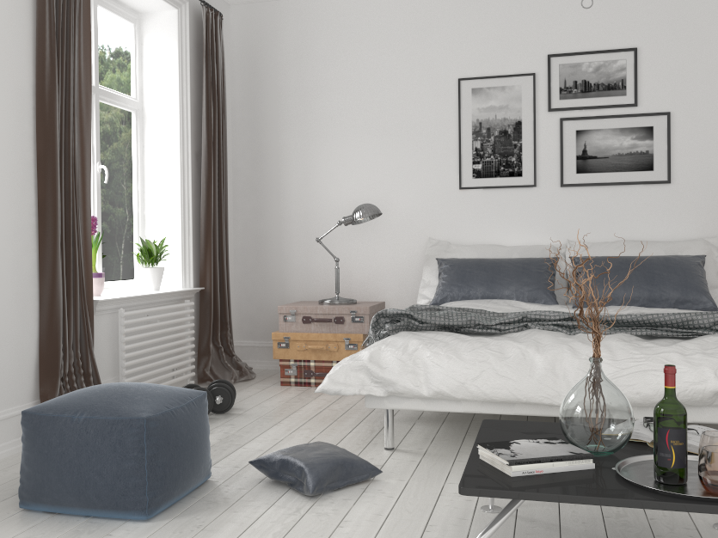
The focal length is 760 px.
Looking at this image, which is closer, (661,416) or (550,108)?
(661,416)

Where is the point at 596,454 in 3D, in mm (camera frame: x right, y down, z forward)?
(688, 538, 2244)

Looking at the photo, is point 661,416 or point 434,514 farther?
point 434,514

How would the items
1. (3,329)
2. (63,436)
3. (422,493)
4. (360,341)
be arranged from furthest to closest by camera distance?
1. (360,341)
2. (3,329)
3. (422,493)
4. (63,436)

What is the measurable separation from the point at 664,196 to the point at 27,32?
4.10 m

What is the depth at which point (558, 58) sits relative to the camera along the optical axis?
17.8 feet

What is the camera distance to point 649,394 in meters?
3.10

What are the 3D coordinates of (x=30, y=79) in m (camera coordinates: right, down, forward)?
(-1.60, -0.92, 3.65)

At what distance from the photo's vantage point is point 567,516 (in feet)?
8.72

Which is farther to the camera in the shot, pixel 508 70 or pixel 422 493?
pixel 508 70

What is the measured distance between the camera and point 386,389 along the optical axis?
3.39 metres

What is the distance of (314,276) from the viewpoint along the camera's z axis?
5903 millimetres

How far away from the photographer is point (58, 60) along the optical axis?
3.75 metres

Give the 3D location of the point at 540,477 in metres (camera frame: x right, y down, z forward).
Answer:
(0.48, 0.56, 2.06)

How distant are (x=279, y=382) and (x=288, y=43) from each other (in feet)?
8.56

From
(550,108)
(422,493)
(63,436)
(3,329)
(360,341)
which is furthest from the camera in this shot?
(550,108)

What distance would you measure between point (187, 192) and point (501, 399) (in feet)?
9.62

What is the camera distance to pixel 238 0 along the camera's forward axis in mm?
5973

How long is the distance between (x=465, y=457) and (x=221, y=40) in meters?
3.66

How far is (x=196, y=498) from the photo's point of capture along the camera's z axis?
2.85 metres

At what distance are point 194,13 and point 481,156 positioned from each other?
231 centimetres

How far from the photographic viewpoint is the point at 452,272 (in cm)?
508

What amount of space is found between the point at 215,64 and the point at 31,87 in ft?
6.49
